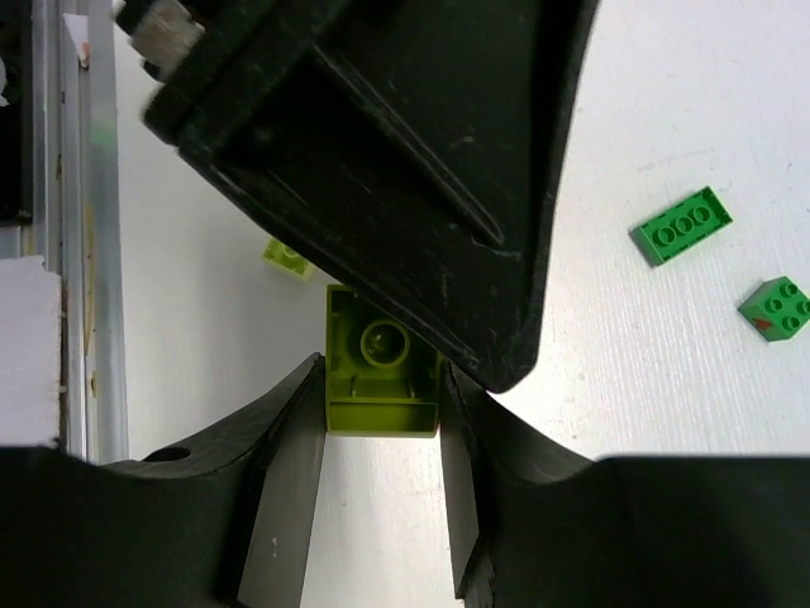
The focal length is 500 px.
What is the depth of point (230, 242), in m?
0.35
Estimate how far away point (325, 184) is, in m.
0.09
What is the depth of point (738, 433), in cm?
33.7
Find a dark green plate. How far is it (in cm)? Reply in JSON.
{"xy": [684, 226], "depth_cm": 35.5}
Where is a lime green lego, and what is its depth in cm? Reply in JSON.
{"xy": [382, 361], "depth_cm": 13.3}
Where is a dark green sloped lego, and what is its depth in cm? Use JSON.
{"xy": [777, 309], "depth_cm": 33.3}
